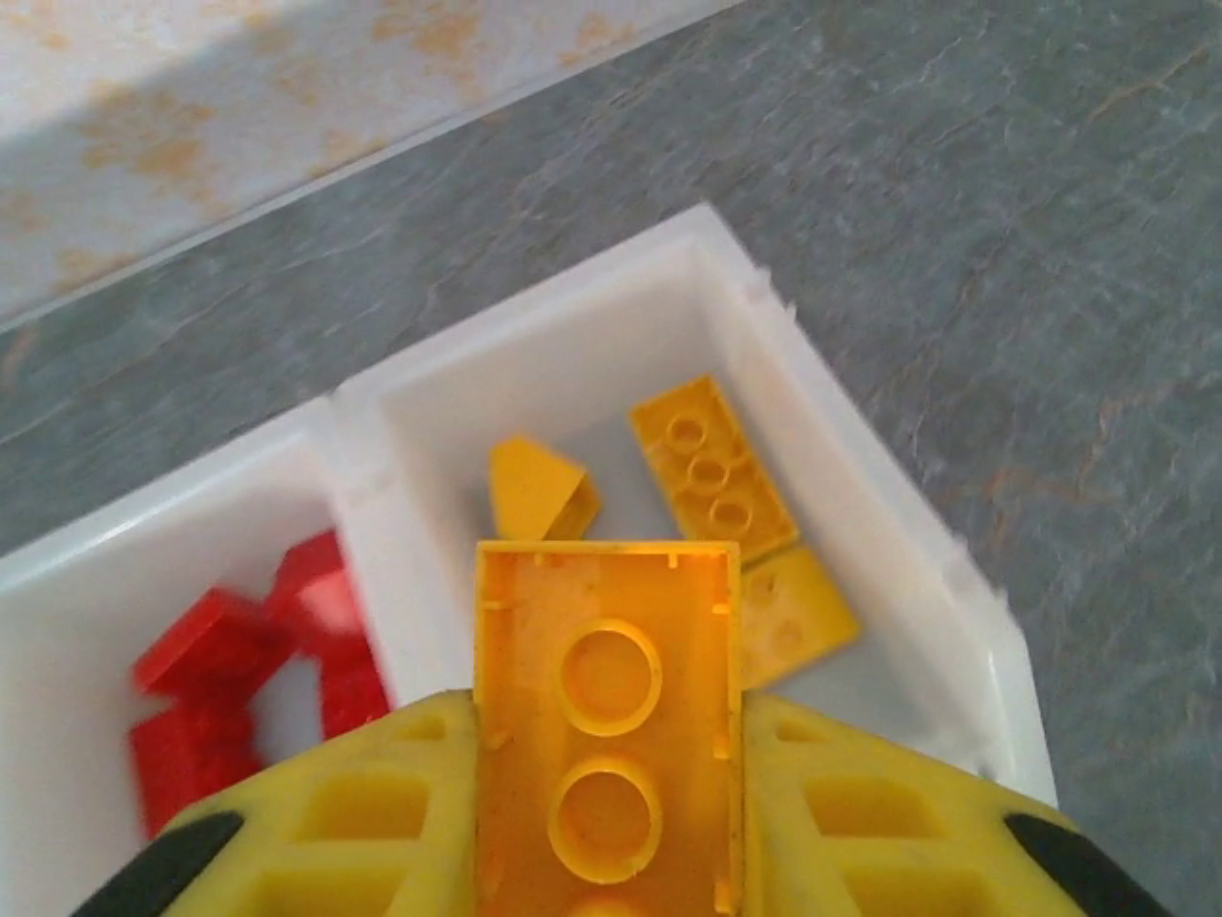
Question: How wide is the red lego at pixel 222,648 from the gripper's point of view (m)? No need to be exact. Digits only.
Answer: 0.04

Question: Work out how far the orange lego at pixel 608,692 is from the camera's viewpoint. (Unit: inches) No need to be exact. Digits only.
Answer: 3

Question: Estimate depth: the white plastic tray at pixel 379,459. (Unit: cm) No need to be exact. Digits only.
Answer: 20

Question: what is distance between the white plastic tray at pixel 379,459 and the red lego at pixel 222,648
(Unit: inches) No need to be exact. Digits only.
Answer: 4

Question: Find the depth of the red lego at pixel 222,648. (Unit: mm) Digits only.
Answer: 231

